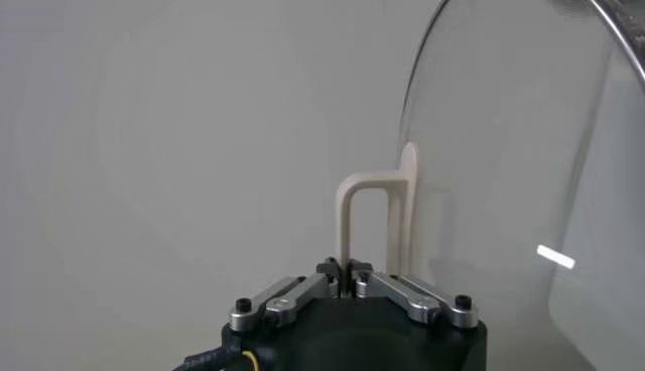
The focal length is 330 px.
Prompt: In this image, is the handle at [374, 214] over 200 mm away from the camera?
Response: Yes.

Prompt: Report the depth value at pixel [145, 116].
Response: Approx. 534 mm.

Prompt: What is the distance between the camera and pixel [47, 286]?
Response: Approx. 635 mm.

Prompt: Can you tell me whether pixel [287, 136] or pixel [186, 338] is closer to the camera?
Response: Pixel [287, 136].

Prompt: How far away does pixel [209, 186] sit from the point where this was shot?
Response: Approx. 558 mm.

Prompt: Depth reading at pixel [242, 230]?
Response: Approx. 574 mm.

